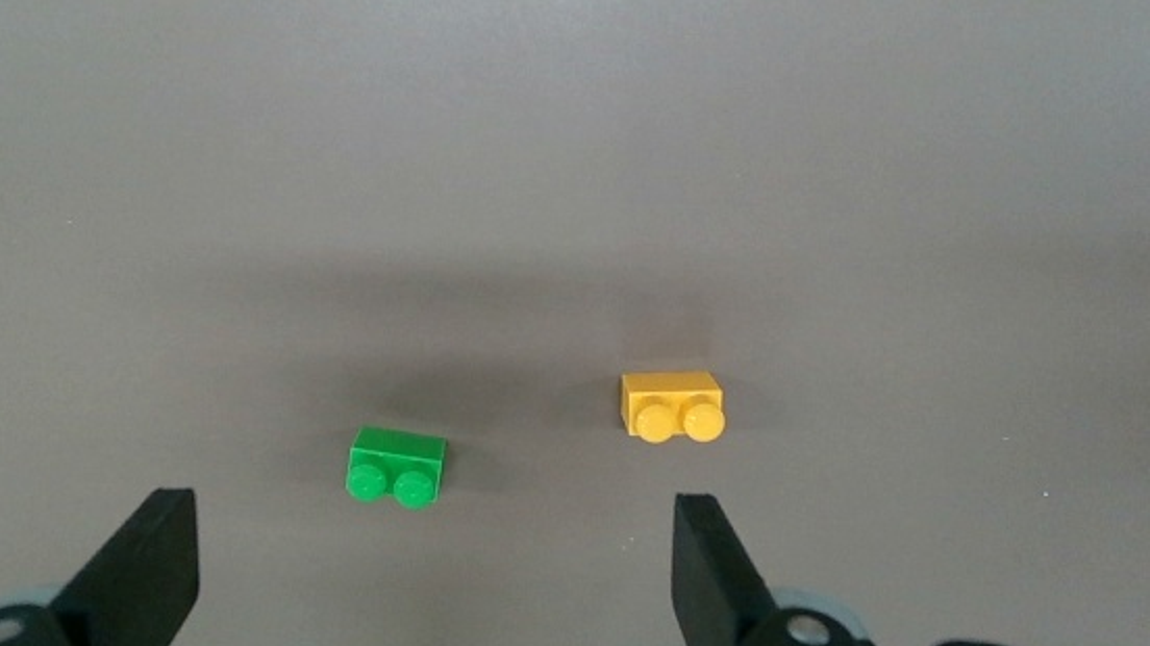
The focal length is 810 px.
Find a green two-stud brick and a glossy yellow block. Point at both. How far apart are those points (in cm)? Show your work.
Green two-stud brick: at (392, 461), depth ≈ 54.2 cm
Glossy yellow block: at (665, 405), depth ≈ 53.3 cm
Difference in the image plane ≈ 18.6 cm
Depth difference = 54.2 − 53.3 = 0.9 cm
Distance = √(difference in the image plane² + depth difference²) = √(18.6² + 0.9²) = 18.6 cm
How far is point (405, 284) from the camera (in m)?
0.565
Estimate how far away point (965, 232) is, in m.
0.555
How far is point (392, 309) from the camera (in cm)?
56.8
